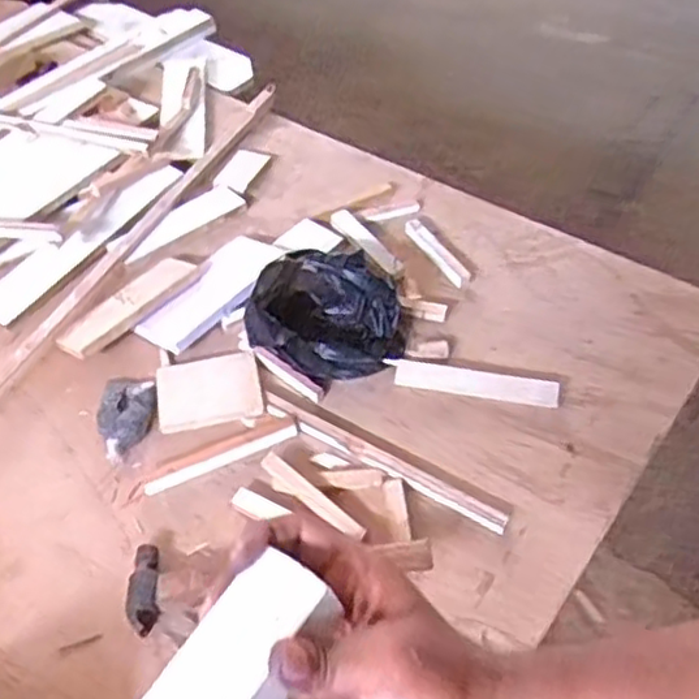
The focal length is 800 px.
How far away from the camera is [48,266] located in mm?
1090

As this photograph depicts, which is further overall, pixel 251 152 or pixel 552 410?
pixel 251 152

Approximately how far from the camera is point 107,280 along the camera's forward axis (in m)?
1.095

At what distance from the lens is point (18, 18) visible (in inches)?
57.70

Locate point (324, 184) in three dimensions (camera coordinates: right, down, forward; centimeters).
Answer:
(-3.9, -25.9, 124.3)

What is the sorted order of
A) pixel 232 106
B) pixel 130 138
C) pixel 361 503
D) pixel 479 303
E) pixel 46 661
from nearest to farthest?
1. pixel 46 661
2. pixel 361 503
3. pixel 479 303
4. pixel 130 138
5. pixel 232 106

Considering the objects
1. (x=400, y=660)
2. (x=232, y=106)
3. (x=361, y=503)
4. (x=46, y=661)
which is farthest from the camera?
(x=232, y=106)

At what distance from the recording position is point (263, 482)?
89.2 centimetres

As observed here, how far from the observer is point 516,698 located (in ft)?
1.205

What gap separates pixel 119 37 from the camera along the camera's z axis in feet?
4.941

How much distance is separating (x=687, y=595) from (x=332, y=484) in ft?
3.212

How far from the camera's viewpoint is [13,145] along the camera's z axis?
1.237 metres

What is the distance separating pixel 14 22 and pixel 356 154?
73.0 cm

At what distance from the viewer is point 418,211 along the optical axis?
1.163 m

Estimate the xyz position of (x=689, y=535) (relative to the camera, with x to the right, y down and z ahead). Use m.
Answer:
(0.657, 0.359, 1.583)

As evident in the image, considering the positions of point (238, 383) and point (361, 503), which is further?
point (238, 383)

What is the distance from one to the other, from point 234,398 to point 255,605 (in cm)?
59.8

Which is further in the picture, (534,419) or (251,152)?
(251,152)

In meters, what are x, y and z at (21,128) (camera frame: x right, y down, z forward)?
(-0.529, -0.357, 1.263)

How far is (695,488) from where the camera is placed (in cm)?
162.5

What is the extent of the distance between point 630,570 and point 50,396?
1.119m

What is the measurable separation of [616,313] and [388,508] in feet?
1.348

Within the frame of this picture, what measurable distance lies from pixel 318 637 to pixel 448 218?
2.895 ft
